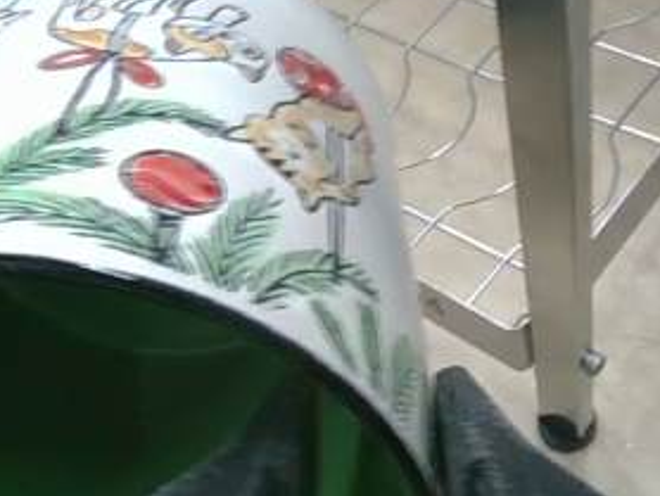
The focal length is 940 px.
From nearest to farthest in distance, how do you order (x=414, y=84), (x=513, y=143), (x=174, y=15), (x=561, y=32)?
(x=174, y=15), (x=561, y=32), (x=513, y=143), (x=414, y=84)

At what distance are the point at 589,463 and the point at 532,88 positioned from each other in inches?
7.58

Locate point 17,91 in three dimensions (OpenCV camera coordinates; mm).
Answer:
(-40, -20, 122)

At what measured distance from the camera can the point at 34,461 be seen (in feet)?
0.572

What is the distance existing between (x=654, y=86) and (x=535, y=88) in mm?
273

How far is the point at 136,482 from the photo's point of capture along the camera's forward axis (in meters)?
0.181

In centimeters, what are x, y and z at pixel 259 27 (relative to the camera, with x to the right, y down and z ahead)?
(-1.1, -3.5, 15.1)

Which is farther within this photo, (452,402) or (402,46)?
(402,46)

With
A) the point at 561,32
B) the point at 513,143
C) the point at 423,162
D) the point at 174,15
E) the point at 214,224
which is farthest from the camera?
the point at 423,162

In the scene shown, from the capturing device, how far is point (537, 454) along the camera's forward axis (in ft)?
0.344

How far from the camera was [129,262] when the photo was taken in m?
0.101

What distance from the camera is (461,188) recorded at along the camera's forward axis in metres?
0.457

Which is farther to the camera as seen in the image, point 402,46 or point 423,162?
point 402,46

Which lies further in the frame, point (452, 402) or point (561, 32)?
point (561, 32)

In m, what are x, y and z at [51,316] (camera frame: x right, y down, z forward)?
(-0.054, 0.014, 0.184)

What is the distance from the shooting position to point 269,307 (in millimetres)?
108

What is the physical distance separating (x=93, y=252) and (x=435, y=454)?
0.054 m

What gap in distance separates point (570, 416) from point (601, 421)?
2.9 centimetres

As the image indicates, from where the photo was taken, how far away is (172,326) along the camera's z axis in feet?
0.615

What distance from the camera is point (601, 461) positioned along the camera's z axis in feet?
1.173

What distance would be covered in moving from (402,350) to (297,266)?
2.1 cm

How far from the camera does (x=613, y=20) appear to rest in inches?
19.56

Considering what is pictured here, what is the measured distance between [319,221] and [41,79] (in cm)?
4.1
